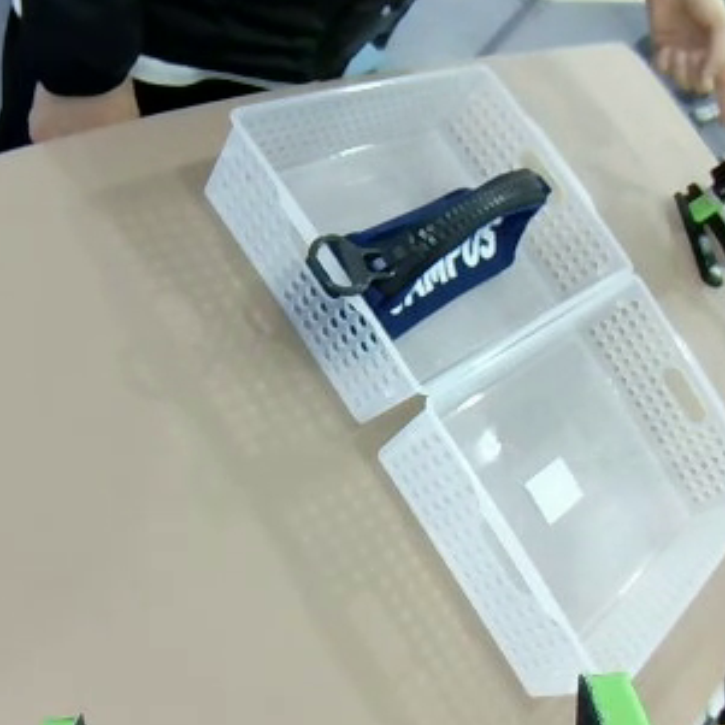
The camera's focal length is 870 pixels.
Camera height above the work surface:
43.2 centimetres.
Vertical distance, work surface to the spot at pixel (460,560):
1.7 centimetres.
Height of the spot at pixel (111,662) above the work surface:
0.0 centimetres.
